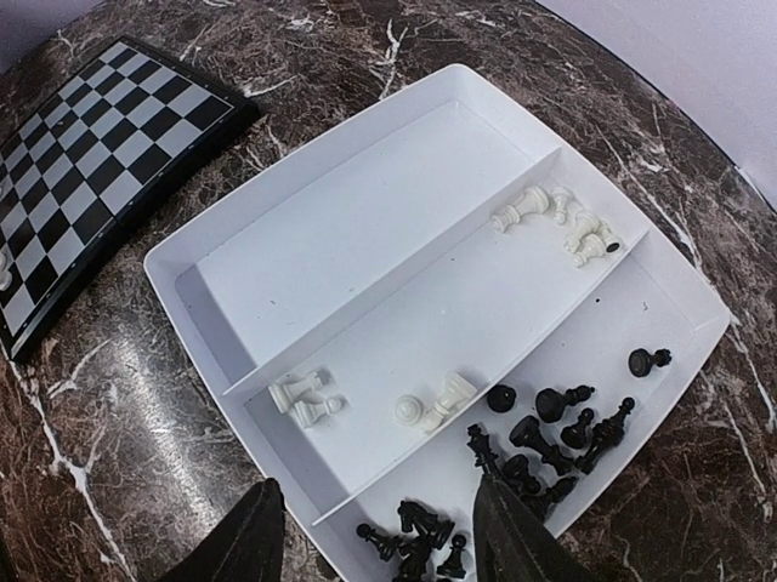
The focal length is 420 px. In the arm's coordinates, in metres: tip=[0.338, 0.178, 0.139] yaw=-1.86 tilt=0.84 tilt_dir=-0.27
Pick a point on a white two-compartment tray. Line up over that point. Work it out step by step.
White two-compartment tray: at (357, 263)
Spot straight below the gripper: (384, 478)
Offset right in the picture ≈ -0.015 m
Offset up in the picture ≈ 0.127 m
Picture right, in the arm's axes = (cos(yaw), sin(yaw)) = (cos(-1.86), sin(-1.86)) = (-0.285, -0.958)
Picture up, in the arm's axes = (-sin(yaw), cos(yaw)) = (0.958, -0.285)
Move = offset right × picture right + offset up × picture up = -0.015 × (-0.285, -0.958) + 0.127 × (0.958, -0.285) = (0.126, -0.022) m
Goal = tip + move = (0.338, 0.178) + (0.126, -0.022) = (0.464, 0.156) m
Distance to move = √(0.126² + (-0.022)²) = 0.128 m
Lined up before moving (within 0.02 m)? 0.128 ≥ 0.02, so no
